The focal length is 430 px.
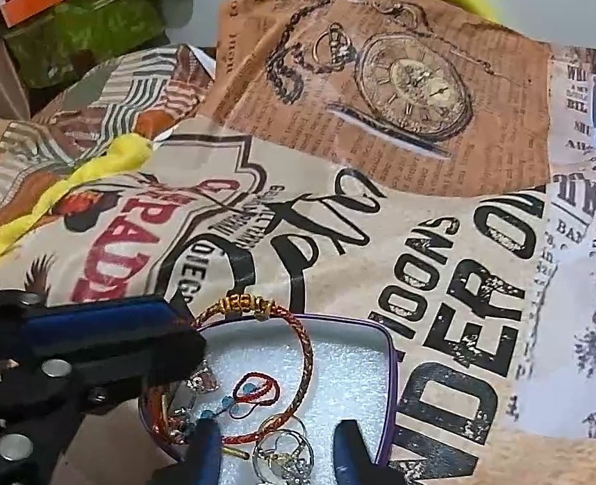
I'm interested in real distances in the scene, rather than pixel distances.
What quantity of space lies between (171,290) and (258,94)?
0.844 feet

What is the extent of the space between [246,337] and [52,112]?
3.257 ft

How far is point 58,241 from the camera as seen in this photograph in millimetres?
243

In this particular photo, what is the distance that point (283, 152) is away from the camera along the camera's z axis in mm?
393

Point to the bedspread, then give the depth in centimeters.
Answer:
[494, 258], 21.2 centimeters

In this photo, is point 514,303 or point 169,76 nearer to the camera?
point 514,303

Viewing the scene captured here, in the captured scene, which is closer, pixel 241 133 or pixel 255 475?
pixel 255 475

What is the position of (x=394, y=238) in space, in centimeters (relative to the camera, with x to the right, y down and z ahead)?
(5.0, -0.3, 21.8)

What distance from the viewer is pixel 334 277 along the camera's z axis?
20.5 cm

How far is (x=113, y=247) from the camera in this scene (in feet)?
0.776

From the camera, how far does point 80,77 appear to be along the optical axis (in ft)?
3.339

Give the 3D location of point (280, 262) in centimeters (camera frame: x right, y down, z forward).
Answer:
(-0.9, 1.0, 22.8)

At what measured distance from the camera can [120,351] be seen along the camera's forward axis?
0.105 meters

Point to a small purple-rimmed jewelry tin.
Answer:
(386,356)

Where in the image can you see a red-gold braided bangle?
(303, 349)

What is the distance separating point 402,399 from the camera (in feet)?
0.553

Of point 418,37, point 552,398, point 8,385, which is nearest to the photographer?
point 8,385

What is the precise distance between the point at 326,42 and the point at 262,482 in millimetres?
409

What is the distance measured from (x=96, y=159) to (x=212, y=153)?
0.163 m

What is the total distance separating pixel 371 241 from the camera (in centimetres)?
26.4
